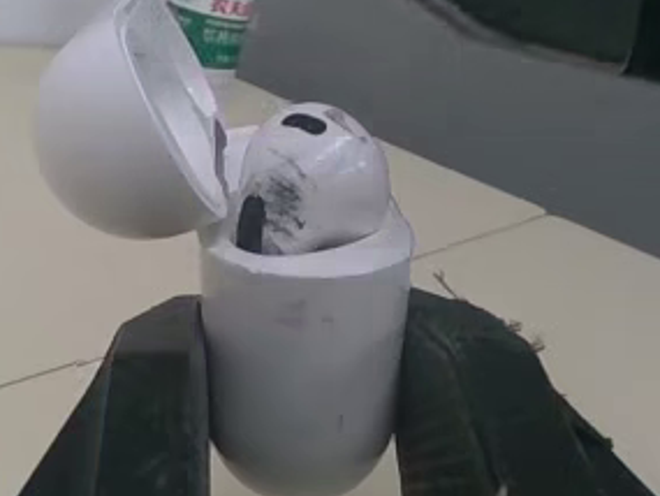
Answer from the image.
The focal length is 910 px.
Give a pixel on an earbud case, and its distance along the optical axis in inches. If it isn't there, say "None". (299,351), 3 inches
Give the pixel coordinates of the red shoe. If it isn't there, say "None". None
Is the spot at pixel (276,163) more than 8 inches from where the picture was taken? No
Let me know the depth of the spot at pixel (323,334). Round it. ~3 inches
